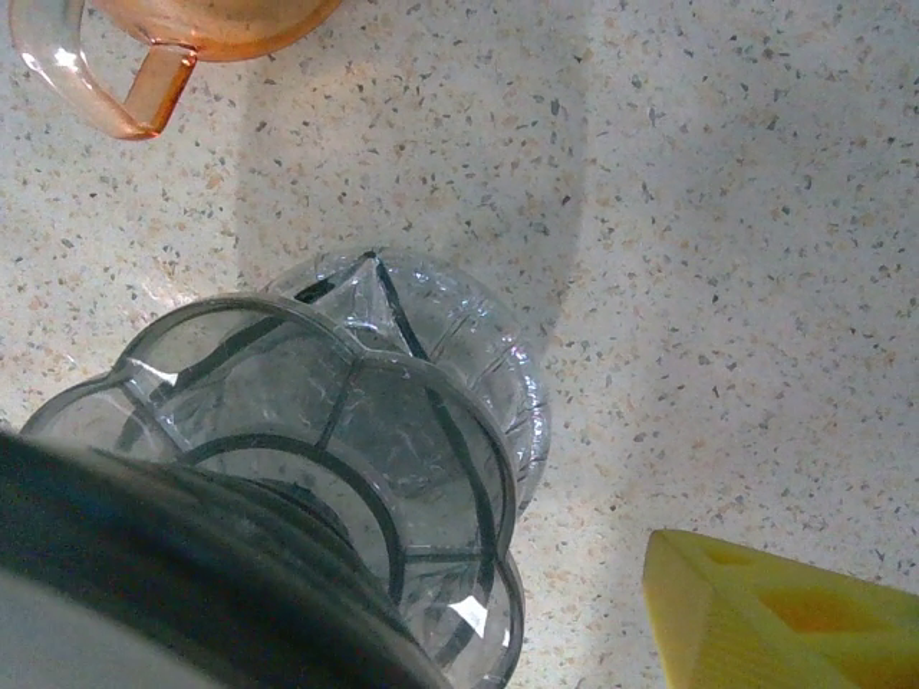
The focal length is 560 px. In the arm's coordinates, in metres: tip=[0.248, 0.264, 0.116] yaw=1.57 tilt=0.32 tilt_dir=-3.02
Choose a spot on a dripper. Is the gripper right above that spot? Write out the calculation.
Dripper: at (345, 431)
Spot straight below the gripper: (471, 543)
Offset right in the picture ≈ -0.021 m
Offset up in the picture ≈ 0.020 m
Picture right, in the arm's axes = (cos(yaw), sin(yaw)) = (cos(1.57), sin(1.57)) = (0.001, 1.000)
Picture up, in the arm's axes = (-sin(yaw), cos(yaw)) = (-1.000, 0.001)
Move = offset right * picture right + offset up * picture up = -0.021 * (0.001, 1.000) + 0.020 * (-1.000, 0.001) = (-0.020, -0.021) m
Goal = tip + move = (0.248, 0.264) + (-0.020, -0.021) = (0.228, 0.243) m
Distance to move = sqrt((-0.020)^2 + (-0.021)^2) = 0.029 m
Lined up (within 0.02 m)? 0.029 >= 0.02, so no
